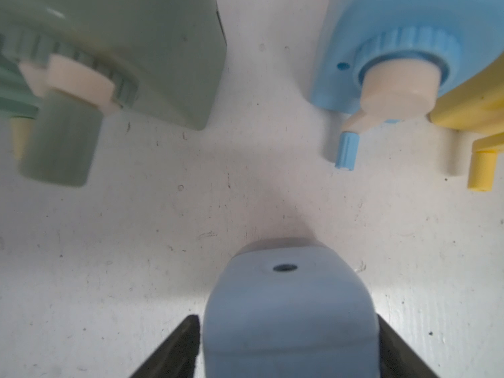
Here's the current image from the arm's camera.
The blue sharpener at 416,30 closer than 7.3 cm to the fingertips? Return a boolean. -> false
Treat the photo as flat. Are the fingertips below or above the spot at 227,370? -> above
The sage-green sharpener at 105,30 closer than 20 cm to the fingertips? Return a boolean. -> true
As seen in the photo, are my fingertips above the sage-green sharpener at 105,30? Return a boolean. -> false
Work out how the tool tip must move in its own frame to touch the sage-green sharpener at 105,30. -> 4.5 cm to the left, 9.7 cm up, 1.0 cm forward
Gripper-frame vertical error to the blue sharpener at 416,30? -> 9.9 cm up
